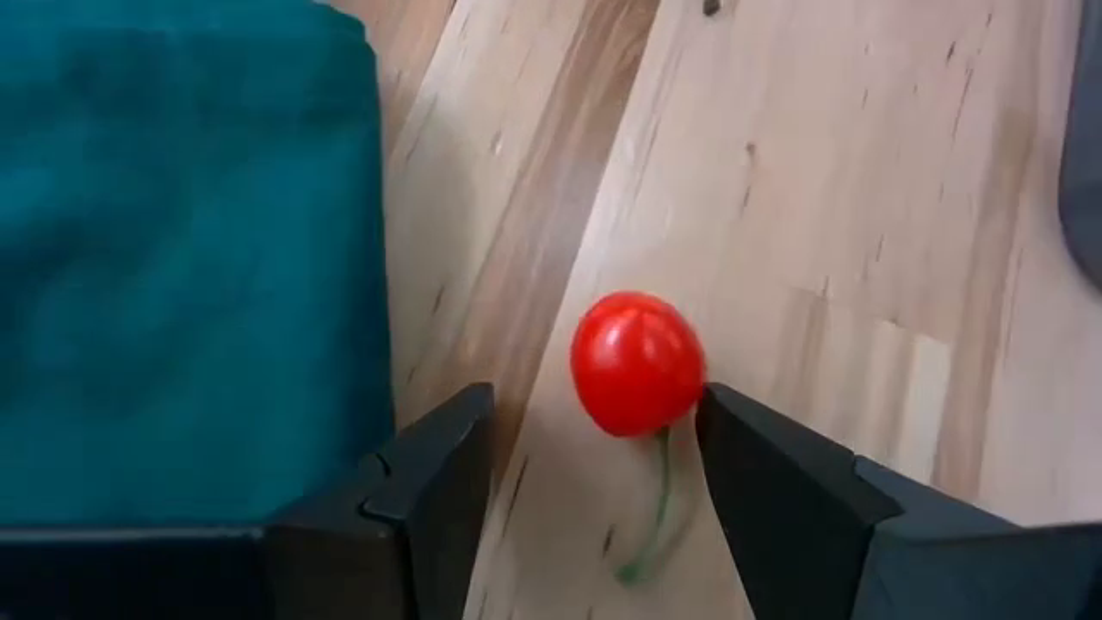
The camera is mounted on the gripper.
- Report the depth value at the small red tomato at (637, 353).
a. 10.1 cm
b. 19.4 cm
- a
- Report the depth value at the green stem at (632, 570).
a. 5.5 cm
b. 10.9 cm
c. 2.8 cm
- b
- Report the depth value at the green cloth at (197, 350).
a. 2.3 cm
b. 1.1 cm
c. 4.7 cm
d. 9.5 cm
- d
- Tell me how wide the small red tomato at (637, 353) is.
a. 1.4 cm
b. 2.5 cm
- b
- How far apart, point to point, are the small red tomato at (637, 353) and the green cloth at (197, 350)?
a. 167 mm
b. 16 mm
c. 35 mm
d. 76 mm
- d
